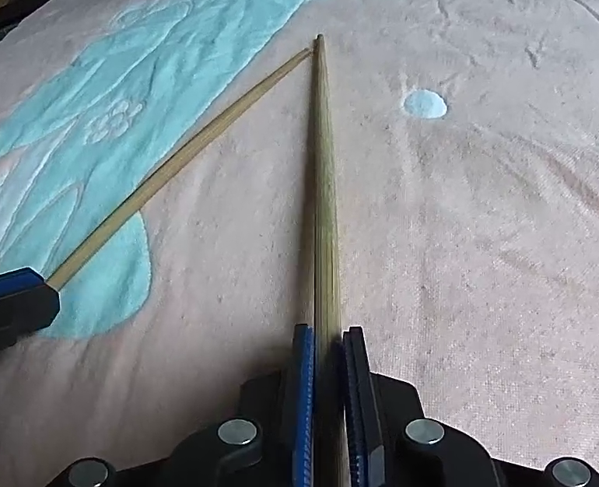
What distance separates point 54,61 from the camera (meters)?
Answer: 0.350 m
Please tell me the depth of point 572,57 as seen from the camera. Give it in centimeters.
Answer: 20.2 cm
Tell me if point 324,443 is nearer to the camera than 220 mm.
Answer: yep
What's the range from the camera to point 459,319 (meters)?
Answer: 0.136 m
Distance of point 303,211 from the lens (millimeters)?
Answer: 178 mm
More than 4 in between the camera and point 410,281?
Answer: yep
